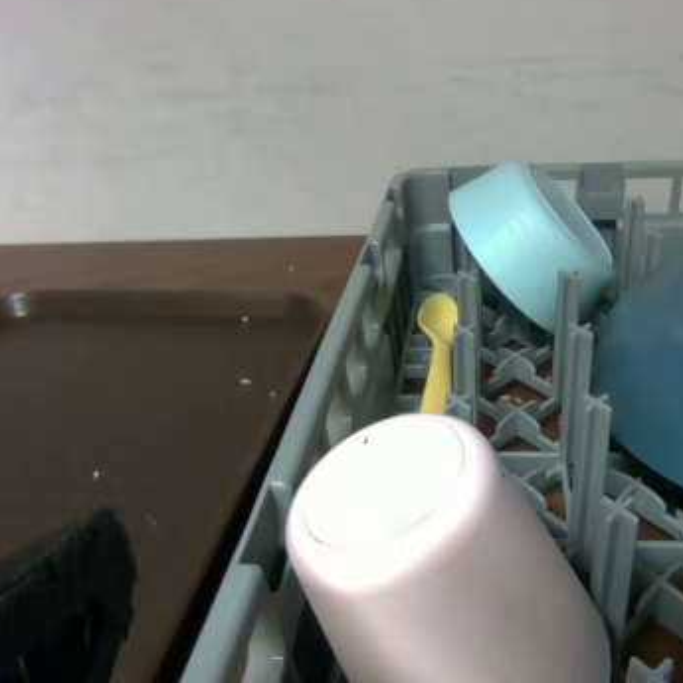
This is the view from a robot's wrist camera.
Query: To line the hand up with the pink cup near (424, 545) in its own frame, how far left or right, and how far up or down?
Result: left 0.2 centimetres, down 3.1 centimetres
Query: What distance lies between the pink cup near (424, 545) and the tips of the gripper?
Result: 4.7 centimetres
